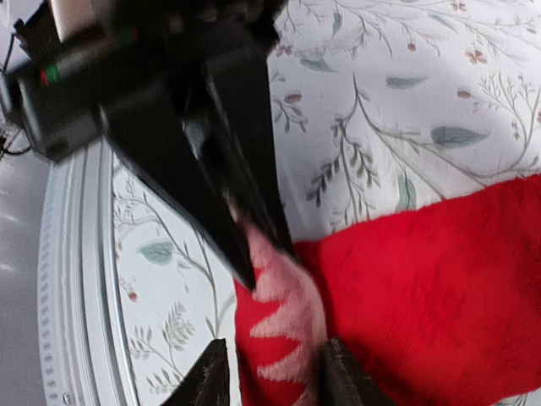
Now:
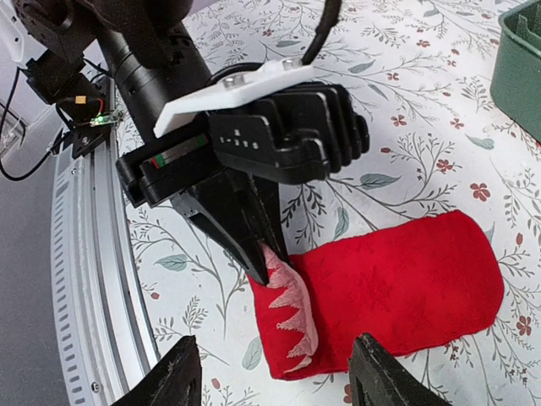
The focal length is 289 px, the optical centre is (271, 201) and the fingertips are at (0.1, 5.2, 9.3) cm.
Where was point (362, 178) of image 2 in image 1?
[433, 133]
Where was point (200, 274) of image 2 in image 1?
[188, 272]
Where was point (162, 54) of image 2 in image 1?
out of view
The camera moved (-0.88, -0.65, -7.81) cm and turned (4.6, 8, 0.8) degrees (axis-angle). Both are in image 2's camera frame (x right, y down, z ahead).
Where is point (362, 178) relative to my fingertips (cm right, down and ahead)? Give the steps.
In image 1: (433, 133)
Lens distortion: too large to triangulate
Depth ≈ 21.4 cm
Right of the camera ≈ 6.9 cm
Down from the camera ≈ -1.7 cm
From the fingertips = (right, down, depth) - fingertips = (6.9, -1.7, 21.4) - (0.1, 5.2, 9.3) = (6.8, -6.9, 12.1) cm
Would closing now pinch that exact spot? no
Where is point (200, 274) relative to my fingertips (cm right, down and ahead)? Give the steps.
In image 1: (188, 272)
Lens distortion: small
With the camera's turn undone = (188, 272) rotated by (-4.6, -8, -0.8) degrees = (141, 303)
Parallax in x = 141 - 200 = -59 px
Pixels from centre = 141 - 271 = -130 px
Depth = (focal length · move right - pixels from centre · move ahead) / parallax = (289 · (-0.88) - (-130) · (-7.81)) / (-59) = (-254.32 - 1015.3) / (-59) = -1269.62 / (-59) = 21.5 cm
Right of the camera ≈ -5.5 cm
Down from the camera ≈ 5.7 cm
From the fingertips = (right, down, depth) - fingertips = (-5.5, 5.7, 21.5) - (0.1, 5.2, 9.3) = (-5.6, 0.5, 12.2) cm
Would closing now pinch that exact spot? no
